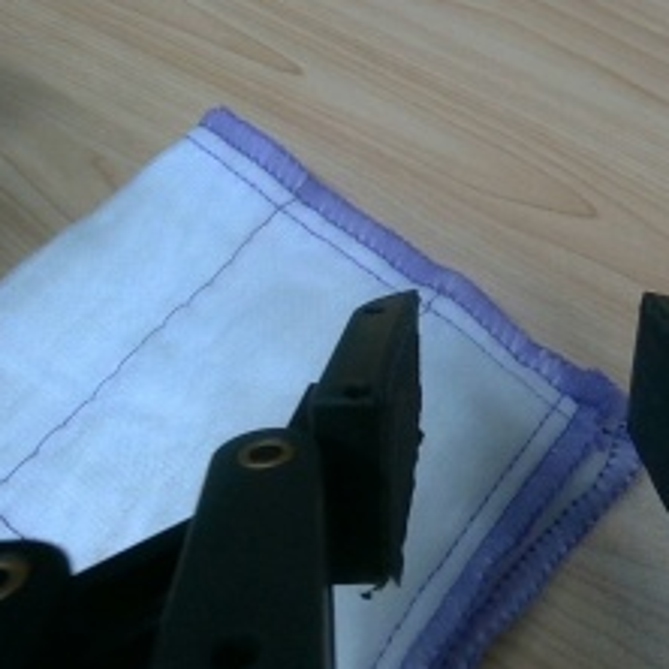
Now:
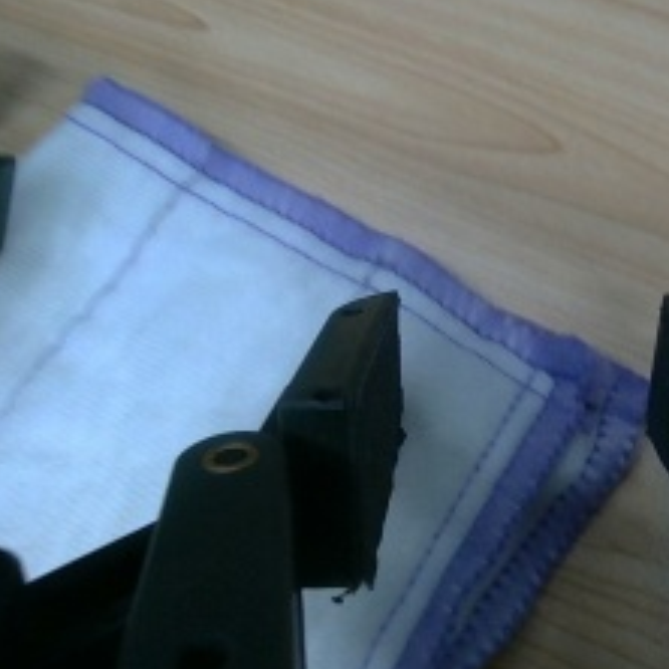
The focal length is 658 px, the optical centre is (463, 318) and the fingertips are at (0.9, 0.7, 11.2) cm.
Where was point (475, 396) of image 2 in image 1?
[513, 409]
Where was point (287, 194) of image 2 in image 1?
[366, 224]
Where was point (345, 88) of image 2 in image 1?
[417, 141]
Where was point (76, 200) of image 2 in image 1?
[188, 207]
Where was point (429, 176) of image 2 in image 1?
[483, 224]
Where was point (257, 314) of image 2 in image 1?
[333, 321]
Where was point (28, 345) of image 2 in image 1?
[137, 322]
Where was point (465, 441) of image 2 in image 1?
[502, 445]
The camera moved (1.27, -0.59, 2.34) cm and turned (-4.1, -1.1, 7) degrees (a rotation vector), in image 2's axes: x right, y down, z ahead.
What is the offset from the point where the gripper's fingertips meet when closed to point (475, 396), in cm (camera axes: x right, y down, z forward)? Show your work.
Match in image 1: (513, 409)
Lens distortion: small
Corrected for the turn = (513, 409) rotated by (4.1, 1.1, -7) degrees = (533, 354)
Parallax in x = 533 − 475 = 58 px
Pixels from centre = 533 − 463 = 70 px
Depth = (focal length × move right − pixels from centre × move ahead) / parallax = (658 × 1.27 − 70 × 2.34) / 58 = (835.66 − 163.8) / 58 = 671.86 / 58 = 11.6 cm
Right of the camera = (x − centre x) × depth / focal length = (475 − 463) × 11.6 / 658 = 0.2 cm
Down from the camera = (y − centre y) × depth / focal length = (396 − 318) × 11.6 / 658 = 1.4 cm
Offset = (right, down, depth) − fingertips = (0.2, 1.4, 11.6) − (0.9, 0.7, 11.2) = (-0.7, 0.7, 0.4) cm
Would closing now pinch that exact spot? yes
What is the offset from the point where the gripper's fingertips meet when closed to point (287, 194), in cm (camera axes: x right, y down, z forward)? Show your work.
Match in image 1: (366, 224)
Lens distortion: small
Corrected for the turn = (366, 224) rotated by (4.1, 1.1, -7) degrees = (364, 188)
Parallax in x = 364 − 287 = 77 px
Pixels from centre = 364 − 463 = -99 px
Depth = (focal length × move right − pixels from centre × move ahead) / parallax = (658 × 1.27 − (-99) × 2.34) / 77 = (835.66 − (-231.66)) / 77 = 1067.32 / 77 = 13.9 cm
Right of the camera = (x − centre x) × depth / focal length = (287 − 463) × 13.9 / 658 = -3.7 cm
Down from the camera = (y − centre y) × depth / focal length = (194 − 318) × 13.9 / 658 = -2.6 cm
Offset = (right, down, depth) − fingertips = (-3.7, -2.6, 13.9) − (0.9, 0.7, 11.2) = (-4.6, -3.3, 2.7) cm
Would closing now pinch that exact spot? no
